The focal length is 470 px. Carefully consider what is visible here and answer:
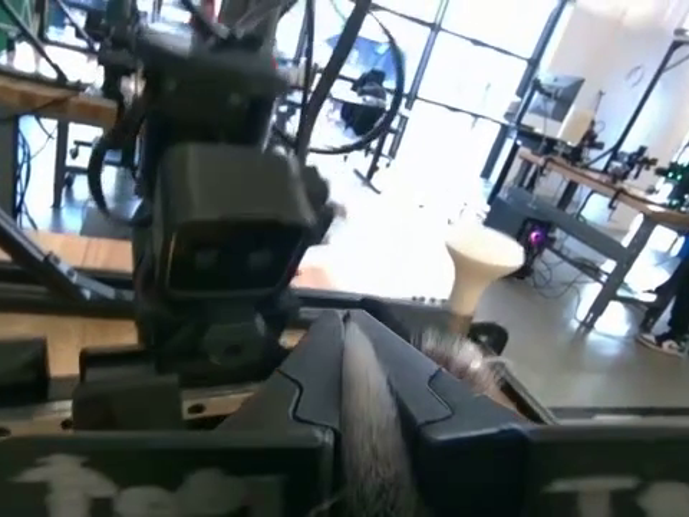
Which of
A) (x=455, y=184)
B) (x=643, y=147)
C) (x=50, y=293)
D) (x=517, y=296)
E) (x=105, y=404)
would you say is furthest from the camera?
(x=455, y=184)

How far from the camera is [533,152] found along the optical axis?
386.9cm

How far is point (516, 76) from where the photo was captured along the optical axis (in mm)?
4794

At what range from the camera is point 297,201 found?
6.04 inches

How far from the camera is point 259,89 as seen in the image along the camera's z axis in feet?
0.616

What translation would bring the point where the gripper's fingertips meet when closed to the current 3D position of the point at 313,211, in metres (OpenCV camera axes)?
(-0.012, -0.033, 0.048)

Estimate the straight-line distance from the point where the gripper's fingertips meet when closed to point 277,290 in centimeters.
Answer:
7.3

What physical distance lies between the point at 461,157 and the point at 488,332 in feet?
15.488

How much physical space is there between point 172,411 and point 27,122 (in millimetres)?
2681

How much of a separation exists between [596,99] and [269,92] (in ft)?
13.910

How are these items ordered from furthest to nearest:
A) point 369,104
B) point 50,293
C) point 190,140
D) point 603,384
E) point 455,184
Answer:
point 455,184
point 369,104
point 603,384
point 50,293
point 190,140

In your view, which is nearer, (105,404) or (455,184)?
(105,404)

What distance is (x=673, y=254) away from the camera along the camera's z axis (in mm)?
3488

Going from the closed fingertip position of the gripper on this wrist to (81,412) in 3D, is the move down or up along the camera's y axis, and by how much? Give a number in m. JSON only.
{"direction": "down", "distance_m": 0.025}

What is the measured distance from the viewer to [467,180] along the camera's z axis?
16.777 ft

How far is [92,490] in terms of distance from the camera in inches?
1.30

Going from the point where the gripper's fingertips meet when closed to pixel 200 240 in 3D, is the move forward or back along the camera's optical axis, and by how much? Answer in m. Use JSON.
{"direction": "forward", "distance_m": 0.035}

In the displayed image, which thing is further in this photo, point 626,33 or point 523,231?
point 626,33

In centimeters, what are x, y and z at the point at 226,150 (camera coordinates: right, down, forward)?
(-3.9, -3.6, 15.2)

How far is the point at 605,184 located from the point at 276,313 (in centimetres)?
345.7

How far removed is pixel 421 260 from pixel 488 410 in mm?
3161

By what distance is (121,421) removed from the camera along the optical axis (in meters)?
0.126

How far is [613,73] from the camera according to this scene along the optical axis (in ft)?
12.899

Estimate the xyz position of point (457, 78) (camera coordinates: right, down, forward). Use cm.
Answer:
(113.6, -183.5, 481.8)

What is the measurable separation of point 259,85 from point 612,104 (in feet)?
14.545

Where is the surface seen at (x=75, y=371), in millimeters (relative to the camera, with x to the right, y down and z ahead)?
(-246, 103, 406)

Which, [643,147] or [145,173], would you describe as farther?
[643,147]
